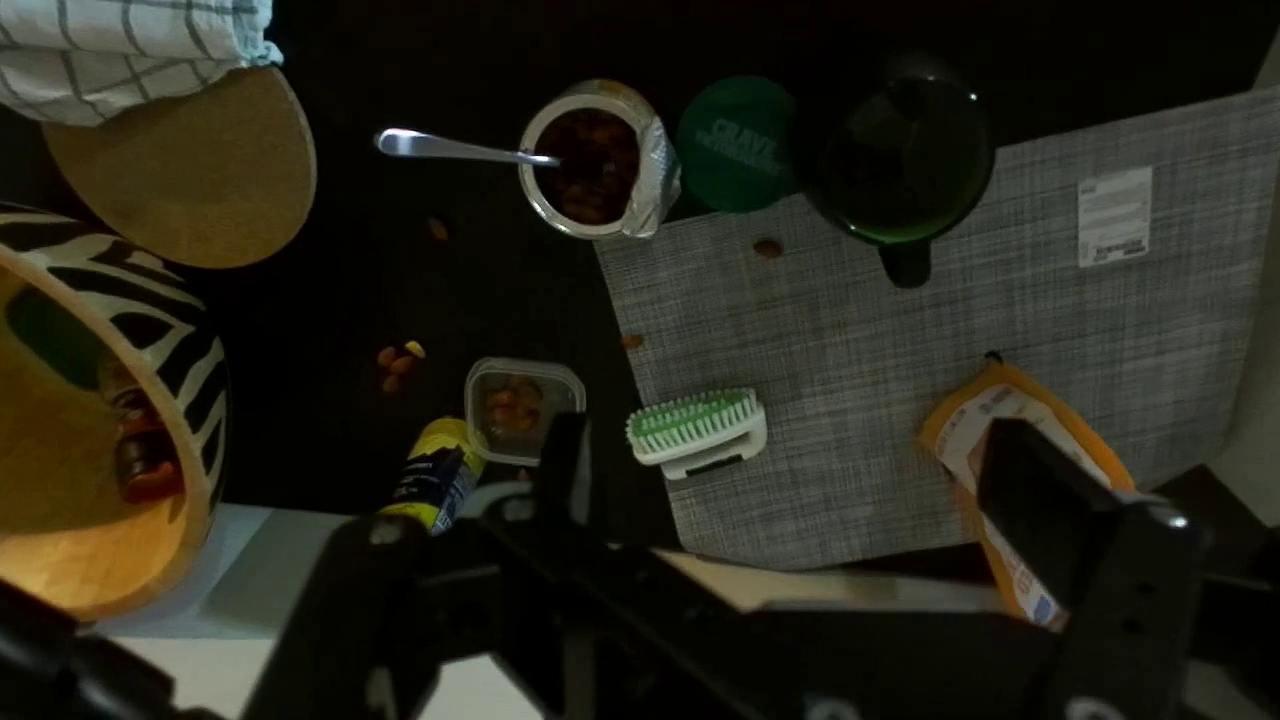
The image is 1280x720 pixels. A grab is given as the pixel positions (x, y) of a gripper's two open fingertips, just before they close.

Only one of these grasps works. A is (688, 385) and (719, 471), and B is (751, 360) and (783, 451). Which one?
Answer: A

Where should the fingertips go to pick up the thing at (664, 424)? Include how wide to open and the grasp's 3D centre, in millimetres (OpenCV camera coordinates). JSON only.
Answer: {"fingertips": [[686, 386], [716, 472]], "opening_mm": 85, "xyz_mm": [45, 53, 578]}

